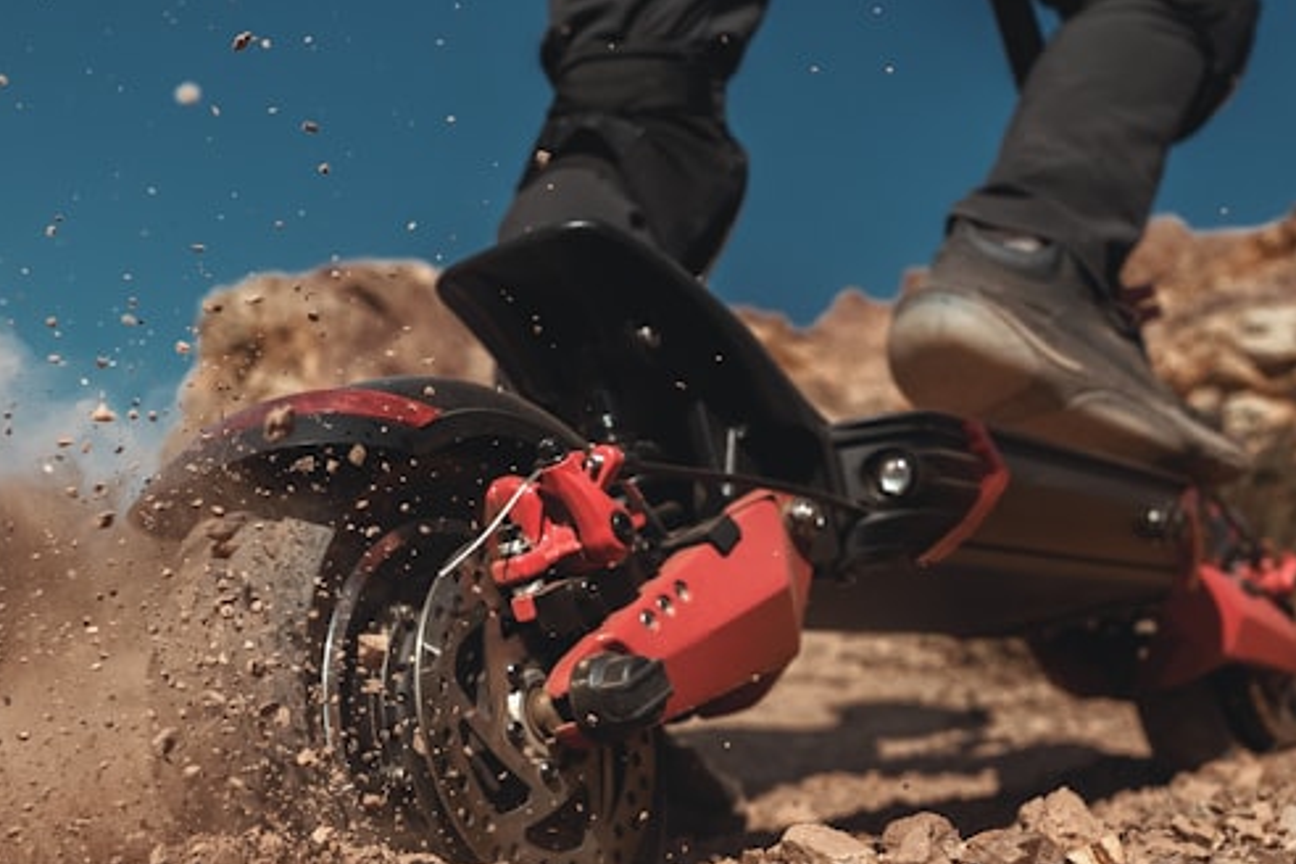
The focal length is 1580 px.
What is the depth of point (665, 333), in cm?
98.9
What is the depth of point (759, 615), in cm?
95.0
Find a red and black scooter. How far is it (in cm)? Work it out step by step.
Location: (641, 572)
Endpoints: (177, 583), (1294, 562)
Span in pixels = √((1294 − 177)² + (583 − 562)²) = 1117 px
Actual span ≈ 65.7 cm
Distance from the camera = focal length × actual span / span in pixels = 1580 × 65.7 / 1117 = 92.9 cm
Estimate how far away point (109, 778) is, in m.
0.88
